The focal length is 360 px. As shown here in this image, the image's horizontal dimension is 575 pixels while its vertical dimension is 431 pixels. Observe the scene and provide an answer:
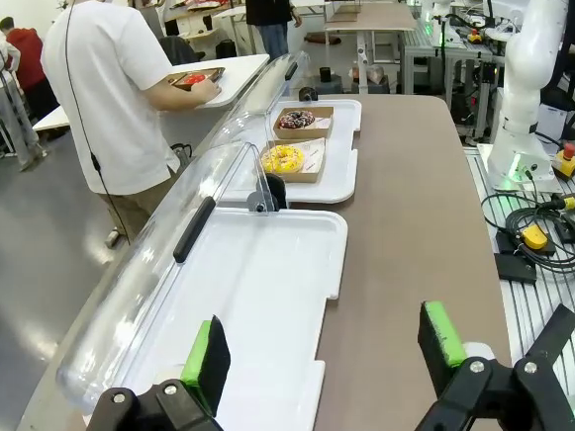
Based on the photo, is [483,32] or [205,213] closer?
[205,213]

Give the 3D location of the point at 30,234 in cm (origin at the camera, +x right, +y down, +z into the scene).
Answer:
(-200.4, 15.2, 228.9)

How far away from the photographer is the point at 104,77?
81.4cm

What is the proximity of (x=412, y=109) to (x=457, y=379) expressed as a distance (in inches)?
38.36

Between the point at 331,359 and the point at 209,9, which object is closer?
the point at 331,359

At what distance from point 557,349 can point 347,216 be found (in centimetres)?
48.2

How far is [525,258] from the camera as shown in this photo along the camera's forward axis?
0.66 metres

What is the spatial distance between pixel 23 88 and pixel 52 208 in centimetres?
156.1

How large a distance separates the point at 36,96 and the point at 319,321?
3.98m

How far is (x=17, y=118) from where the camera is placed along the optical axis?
110.44 inches

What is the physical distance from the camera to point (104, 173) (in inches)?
39.59

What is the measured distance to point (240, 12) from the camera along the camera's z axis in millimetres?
3401

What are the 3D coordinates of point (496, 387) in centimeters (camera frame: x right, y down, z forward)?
(6.5, 5.4, 9.0)

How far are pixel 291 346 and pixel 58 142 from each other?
4.21 meters

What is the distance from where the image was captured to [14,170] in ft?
10.68

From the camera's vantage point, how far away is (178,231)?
384 mm

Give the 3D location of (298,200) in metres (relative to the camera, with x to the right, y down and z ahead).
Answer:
(0.020, -0.028, 0.663)

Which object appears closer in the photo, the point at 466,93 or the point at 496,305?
the point at 496,305

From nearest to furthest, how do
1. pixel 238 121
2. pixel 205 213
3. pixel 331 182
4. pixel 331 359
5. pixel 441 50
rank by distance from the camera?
1. pixel 205 213
2. pixel 331 359
3. pixel 238 121
4. pixel 331 182
5. pixel 441 50

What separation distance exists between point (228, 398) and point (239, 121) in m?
0.45

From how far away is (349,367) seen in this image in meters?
0.43

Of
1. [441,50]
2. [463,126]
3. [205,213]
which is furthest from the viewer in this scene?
[463,126]

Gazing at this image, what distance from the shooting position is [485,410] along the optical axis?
0.09m
